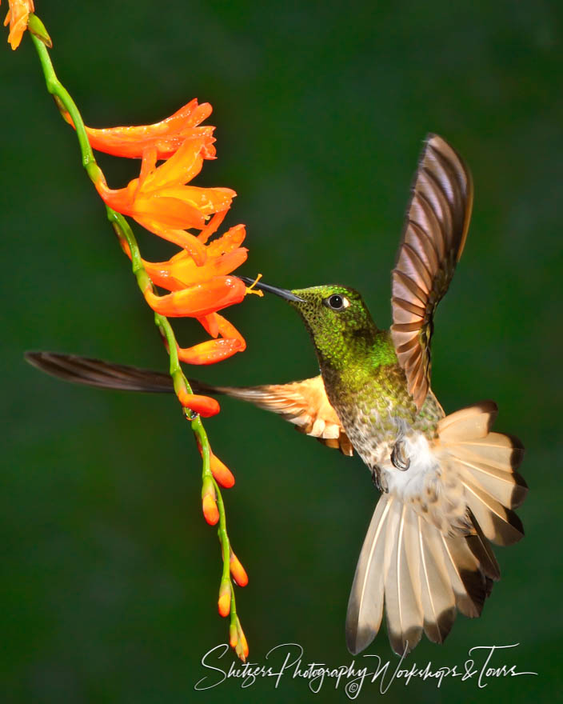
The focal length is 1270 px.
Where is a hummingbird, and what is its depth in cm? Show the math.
Location: (390, 426)
Endpoints: (426, 138), (442, 638)
Span in pixels = √((442 - 426)² + (638 - 138)²) = 500 px
Actual span ≈ 14.8 cm
Distance = focal length · actual span / span in pixels = 1270 · 14.8 / 500 = 37.6 cm
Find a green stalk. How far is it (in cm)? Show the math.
Location: (140, 279)
Endpoints: (34, 15), (236, 620)
Span in pixels = √((236 - 34)² + (620 - 15)²) = 638 px
Actual span ≈ 15.0 cm
Distance = focal length · actual span / span in pixels = 1270 · 15.0 / 638 = 29.9 cm
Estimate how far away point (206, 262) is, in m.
0.297
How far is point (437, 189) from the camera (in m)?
0.313
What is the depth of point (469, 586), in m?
0.375
